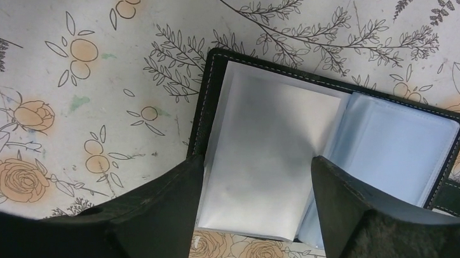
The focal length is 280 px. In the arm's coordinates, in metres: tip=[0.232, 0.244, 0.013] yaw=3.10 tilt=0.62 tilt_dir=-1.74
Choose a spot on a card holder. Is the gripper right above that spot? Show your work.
Card holder: pixel (277, 115)
Where the gripper would land: (256, 159)
Error right in the picture ≈ 0.011 m
Error up in the picture ≈ 0.024 m
Picture right, in the arm's axes = (cos(yaw), sin(yaw)) = (cos(3.10), sin(3.10)) = (-0.999, 0.042)
Picture up, in the arm's axes = (-sin(yaw), cos(yaw)) = (-0.042, -0.999)
Move = error right × picture right + error up × picture up = 0.011 × (-0.999, 0.042) + 0.024 × (-0.042, -0.999) = (-0.012, -0.024) m
Goal = tip + move = (0.232, 0.244) + (-0.012, -0.024) = (0.220, 0.220) m
Distance to move = √((-0.012)² + (-0.024)²) = 0.027 m
Lined up (within 0.02 m)? 0.027 ≥ 0.02, so no
